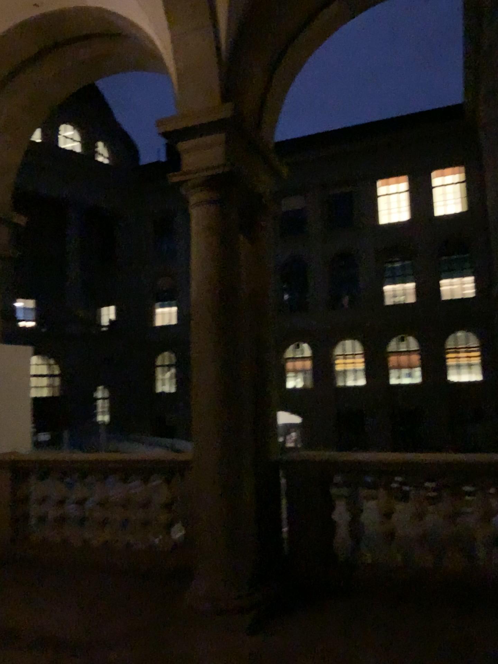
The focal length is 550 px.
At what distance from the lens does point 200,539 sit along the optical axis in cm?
398

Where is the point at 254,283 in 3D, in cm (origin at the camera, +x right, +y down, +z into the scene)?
(5, -34, 450)

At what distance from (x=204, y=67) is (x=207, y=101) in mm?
233

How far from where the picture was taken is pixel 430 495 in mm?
4020

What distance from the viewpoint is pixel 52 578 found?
462cm

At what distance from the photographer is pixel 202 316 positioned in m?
3.90

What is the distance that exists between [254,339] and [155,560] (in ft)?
7.31

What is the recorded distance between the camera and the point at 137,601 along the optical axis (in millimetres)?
4047

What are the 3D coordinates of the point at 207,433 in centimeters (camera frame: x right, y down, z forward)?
(-28, 75, 382)

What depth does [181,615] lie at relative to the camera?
371 cm

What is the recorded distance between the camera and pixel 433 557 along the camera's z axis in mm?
3959

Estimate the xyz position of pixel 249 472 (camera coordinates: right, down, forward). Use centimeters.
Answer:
(1, 111, 418)

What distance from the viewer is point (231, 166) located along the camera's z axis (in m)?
4.09

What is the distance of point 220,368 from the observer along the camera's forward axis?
12.6 feet

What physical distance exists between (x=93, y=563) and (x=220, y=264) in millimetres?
3005
